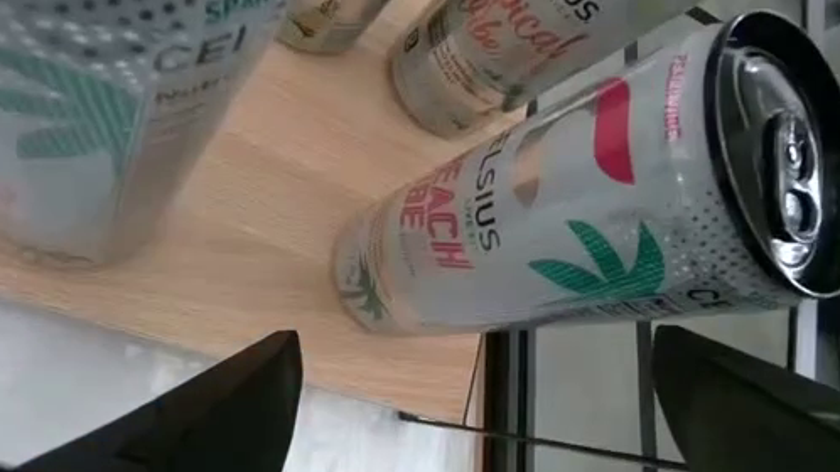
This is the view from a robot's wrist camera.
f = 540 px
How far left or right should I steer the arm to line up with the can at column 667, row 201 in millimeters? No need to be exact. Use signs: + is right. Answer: +35
